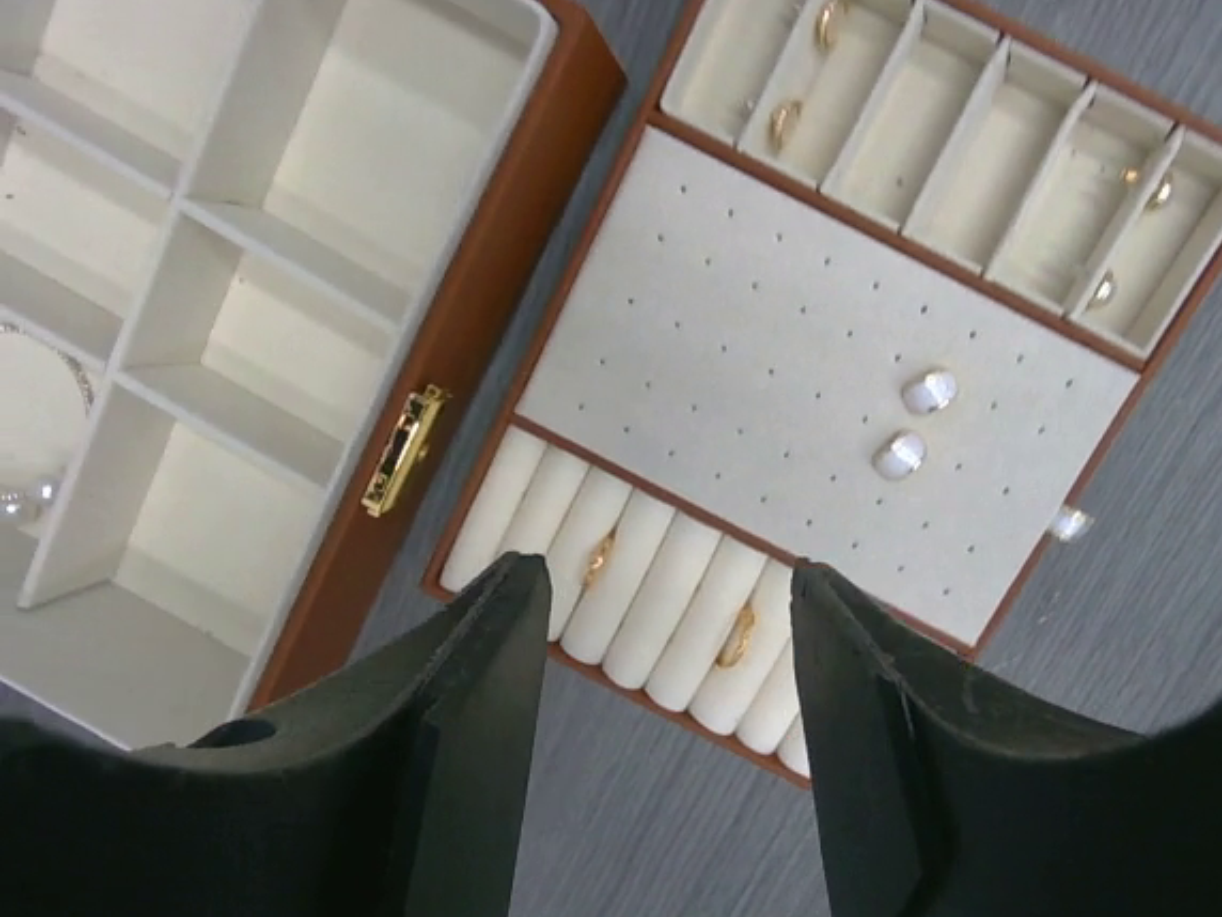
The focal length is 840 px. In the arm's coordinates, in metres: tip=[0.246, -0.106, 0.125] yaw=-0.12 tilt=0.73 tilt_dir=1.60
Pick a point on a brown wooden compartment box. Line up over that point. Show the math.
Brown wooden compartment box: at (870, 189)
Going straight down, the gripper lands at: (712, 484)
Gap right in the picture ≈ 0.043 m
Gap up in the picture ≈ 0.083 m
Picture right, in the arm's axes = (cos(yaw), sin(yaw)) = (cos(-0.12), sin(-0.12)) = (0.993, -0.120)
Picture up, in the arm's axes = (-sin(yaw), cos(yaw)) = (0.120, 0.993)
Move = gap right · picture right + gap up · picture up = 0.043 · (0.993, -0.120) + 0.083 · (0.120, 0.993) = (0.053, 0.077) m
New position = tip + move = (0.246, -0.106) + (0.053, 0.077) = (0.299, -0.029) m
Length of the move = √(0.053² + 0.077²) = 0.093 m
Lined up before moving (within 0.02 m)? 0.093 ≥ 0.02, so no
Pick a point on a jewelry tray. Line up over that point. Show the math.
Jewelry tray: at (268, 154)
Going straight down, the gripper lands at: (712, 484)
Gap right in the picture ≈ -0.132 m
Gap up in the picture ≈ 0.095 m
Picture right, in the arm's axes = (cos(yaw), sin(yaw)) = (cos(-0.12), sin(-0.12)) = (0.993, -0.120)
Picture up, in the arm's axes = (-sin(yaw), cos(yaw)) = (0.120, 0.993)
Move = gap right · picture right + gap up · picture up = -0.132 · (0.993, -0.120) + 0.095 · (0.120, 0.993) = (-0.120, 0.110) m
New position = tip + move = (0.246, -0.106) + (-0.120, 0.110) = (0.126, 0.004) m
Length of the move = √((-0.120)² + 0.110²) = 0.163 m
Lined up before moving (within 0.02 m)? 0.163 ≥ 0.02, so no
